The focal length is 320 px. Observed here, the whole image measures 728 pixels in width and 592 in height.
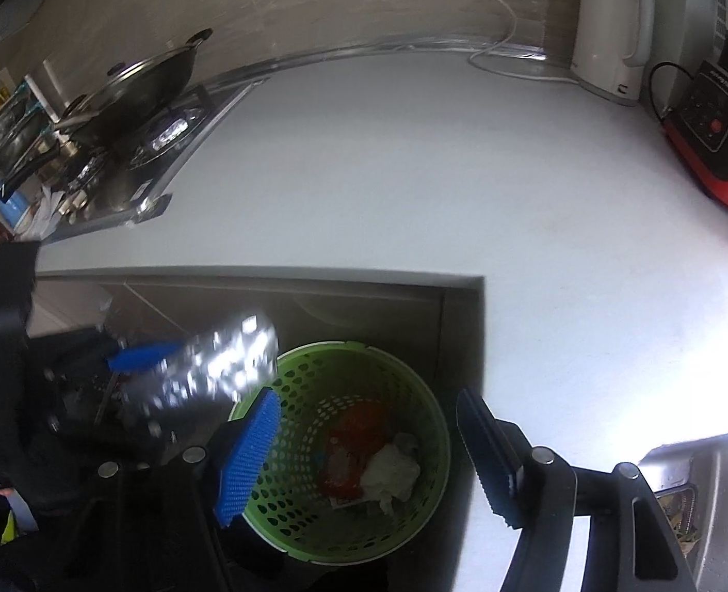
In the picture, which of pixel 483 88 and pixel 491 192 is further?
pixel 483 88

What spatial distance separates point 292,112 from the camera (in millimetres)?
422

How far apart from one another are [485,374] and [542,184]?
7.80 inches

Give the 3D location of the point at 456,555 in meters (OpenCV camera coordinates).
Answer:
(0.052, 0.144, 0.129)

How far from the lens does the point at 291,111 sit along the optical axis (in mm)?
423

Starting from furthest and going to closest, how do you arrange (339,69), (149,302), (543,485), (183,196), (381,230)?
(339,69) > (149,302) > (183,196) > (381,230) > (543,485)

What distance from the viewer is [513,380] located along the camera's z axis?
17.6 cm

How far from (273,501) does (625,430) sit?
404 mm

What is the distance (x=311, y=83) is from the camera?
485 millimetres

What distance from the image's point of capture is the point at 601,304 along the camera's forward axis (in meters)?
0.187

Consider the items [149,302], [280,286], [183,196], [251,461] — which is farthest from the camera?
[149,302]

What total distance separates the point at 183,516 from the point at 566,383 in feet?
0.675

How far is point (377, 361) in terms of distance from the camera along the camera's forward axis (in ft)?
1.219

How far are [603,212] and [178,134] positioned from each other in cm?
66.6

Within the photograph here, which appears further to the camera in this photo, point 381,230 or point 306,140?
point 306,140

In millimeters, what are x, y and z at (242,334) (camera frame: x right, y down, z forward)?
(-77, 23, 189)

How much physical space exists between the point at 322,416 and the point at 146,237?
41.5cm

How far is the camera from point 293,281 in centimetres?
29.4

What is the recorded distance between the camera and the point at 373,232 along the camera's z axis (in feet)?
0.838

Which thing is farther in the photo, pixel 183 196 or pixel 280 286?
pixel 183 196

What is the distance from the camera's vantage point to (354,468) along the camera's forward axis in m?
0.453

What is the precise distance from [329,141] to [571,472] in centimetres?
38.1

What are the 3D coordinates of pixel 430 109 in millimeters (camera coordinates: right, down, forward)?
(85, -244, 358)
